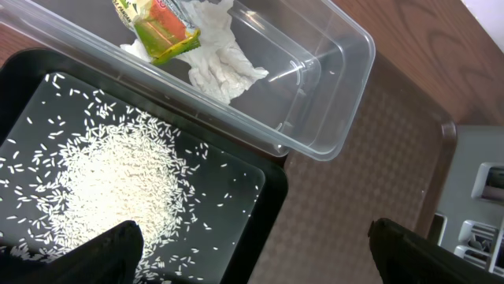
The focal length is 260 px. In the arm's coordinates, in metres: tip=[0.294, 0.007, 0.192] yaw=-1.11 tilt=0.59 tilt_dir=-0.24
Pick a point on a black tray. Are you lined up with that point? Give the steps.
Black tray: at (226, 267)
Going straight down, the gripper lands at: (178, 169)
Error right in the image ≈ 0.057 m
Error up in the image ≈ -0.120 m
Image right, in the arm's axes = (cos(yaw), sin(yaw)) = (cos(-1.11), sin(-1.11)) = (0.445, -0.896)
Image up, in the arm's axes = (-sin(yaw), cos(yaw)) = (0.896, 0.445)
Move = error right · image right + error up · image up = 0.057 · (0.445, -0.896) + (-0.120) · (0.896, 0.445) = (-0.082, -0.104) m
Target = tip + move = (0.294, 0.007) + (-0.082, -0.104) = (0.212, -0.097) m
Distance to move = √((-0.082)² + (-0.104)²) = 0.132 m
Lined up (within 0.02 m)? 0.132 ≥ 0.02, so no
